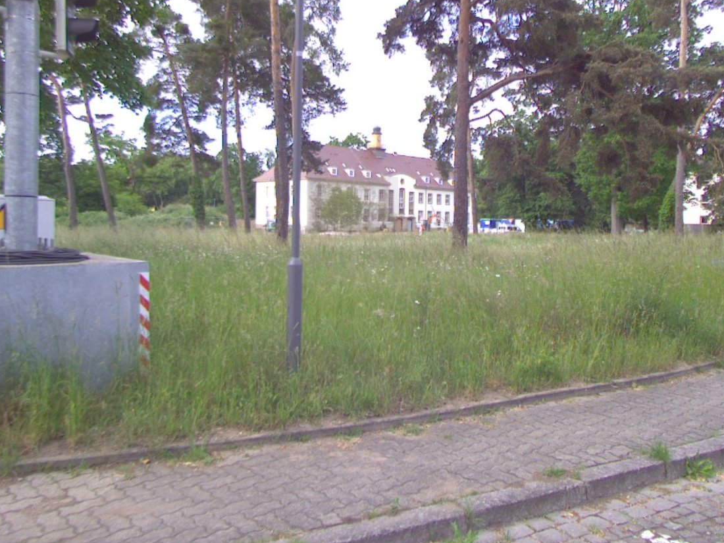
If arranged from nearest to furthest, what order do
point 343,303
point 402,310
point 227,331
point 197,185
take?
point 227,331 → point 402,310 → point 343,303 → point 197,185

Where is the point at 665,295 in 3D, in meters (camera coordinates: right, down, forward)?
(3.34, 0.25, 7.10)

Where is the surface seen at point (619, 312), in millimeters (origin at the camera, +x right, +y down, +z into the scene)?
(2671, 408, 6713)

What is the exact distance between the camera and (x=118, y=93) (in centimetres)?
1725

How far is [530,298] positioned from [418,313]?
1170 millimetres

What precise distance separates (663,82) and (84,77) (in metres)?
14.4

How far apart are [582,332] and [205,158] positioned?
5455 cm

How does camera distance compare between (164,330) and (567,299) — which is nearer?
(164,330)

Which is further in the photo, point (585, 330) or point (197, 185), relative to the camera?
point (197, 185)

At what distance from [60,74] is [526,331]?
57.5 feet

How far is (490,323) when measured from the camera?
660 cm

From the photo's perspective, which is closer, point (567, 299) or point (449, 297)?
point (449, 297)

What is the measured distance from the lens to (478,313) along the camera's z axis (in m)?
5.97

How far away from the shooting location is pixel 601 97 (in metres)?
18.0

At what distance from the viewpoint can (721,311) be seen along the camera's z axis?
7684mm

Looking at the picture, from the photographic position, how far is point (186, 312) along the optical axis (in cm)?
630

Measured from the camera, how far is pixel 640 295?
23.1 ft

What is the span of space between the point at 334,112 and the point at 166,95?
14.1 m

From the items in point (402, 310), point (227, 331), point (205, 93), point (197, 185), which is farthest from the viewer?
point (197, 185)

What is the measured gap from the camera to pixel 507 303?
707 centimetres

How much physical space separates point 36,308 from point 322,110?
2140 inches

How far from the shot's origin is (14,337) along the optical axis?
4256 millimetres

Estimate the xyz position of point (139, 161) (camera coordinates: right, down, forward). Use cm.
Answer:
(-1839, -879, 5435)
